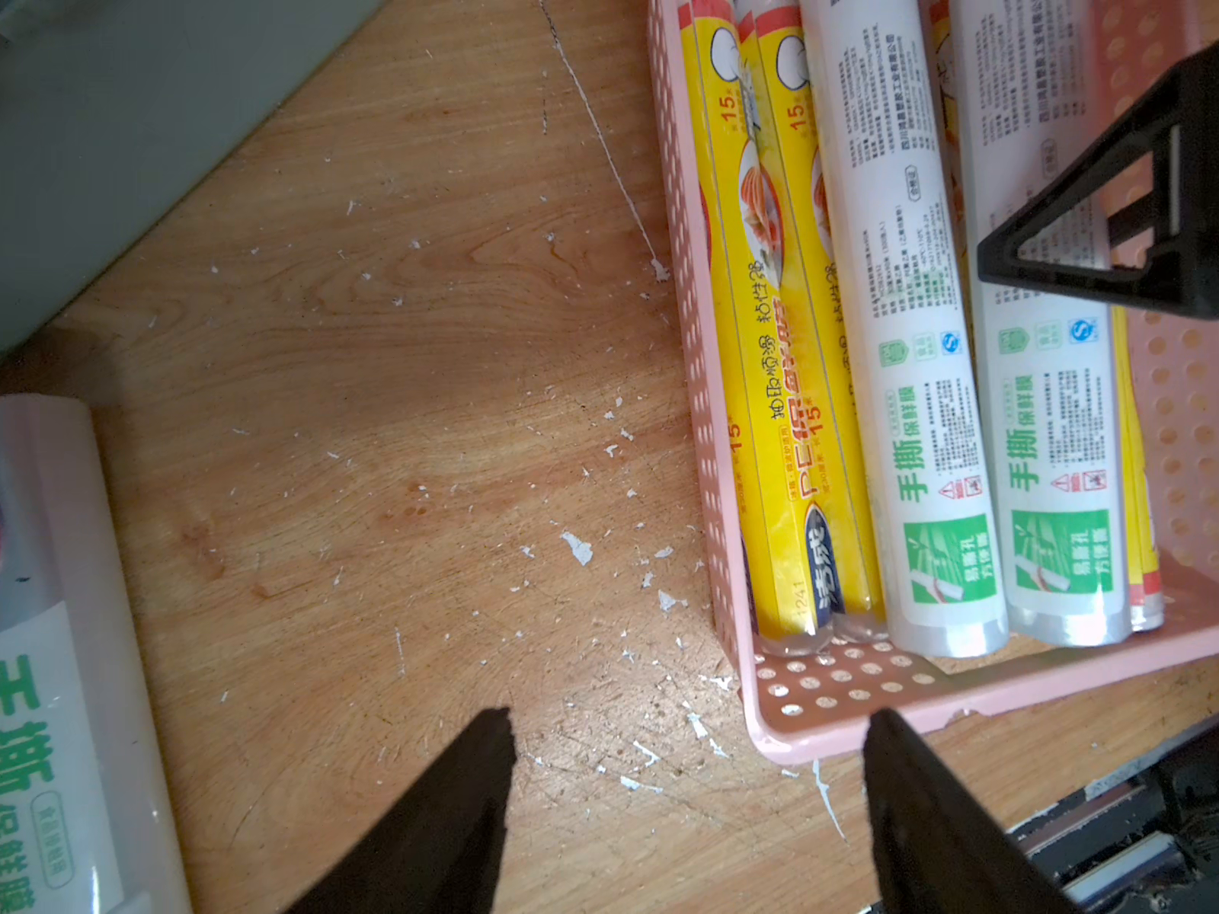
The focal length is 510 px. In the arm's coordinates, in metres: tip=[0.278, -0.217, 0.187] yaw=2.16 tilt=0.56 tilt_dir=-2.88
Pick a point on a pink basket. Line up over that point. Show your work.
Pink basket: at (813, 699)
Where the gripper would land: (613, 569)
Offset right in the image ≈ 0.078 m
Offset up in the image ≈ -0.043 m
Image right, in the arm's axes = (cos(yaw), sin(yaw)) = (cos(2.16), sin(2.16)) = (-0.556, 0.831)
Image up, in the arm's axes = (-sin(yaw), cos(yaw)) = (-0.831, -0.556)
Move = offset right * image right + offset up * image up = 0.078 * (-0.556, 0.831) + (-0.043) * (-0.831, -0.556) = (-0.008, 0.089) m
Goal = tip + move = (0.278, -0.217) + (-0.008, 0.089) = (0.270, -0.128) m
Distance to move = sqrt((-0.008)^2 + 0.089^2) = 0.089 m
Already lined up (within 0.02 m)? 0.089 >= 0.02, so no
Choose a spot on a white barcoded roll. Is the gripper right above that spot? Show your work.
White barcoded roll: at (879, 125)
Where the gripper would land: (613, 569)
Offset right in the image ≈ 0.100 m
Offset up in the image ≈ 0.177 m
Image right, in the arm's axes = (cos(yaw), sin(yaw)) = (cos(2.16), sin(2.16)) = (-0.556, 0.831)
Image up, in the arm's axes = (-sin(yaw), cos(yaw)) = (-0.831, -0.556)
Move = offset right * image right + offset up * image up = 0.100 * (-0.556, 0.831) + 0.177 * (-0.831, -0.556) = (-0.203, -0.015) m
Goal = tip + move = (0.278, -0.217) + (-0.203, -0.015) = (0.075, -0.232) m
Distance to move = sqrt((-0.203)^2 + (-0.015)^2) = 0.204 m
Lined up (within 0.02 m)? 0.204 >= 0.02, so no
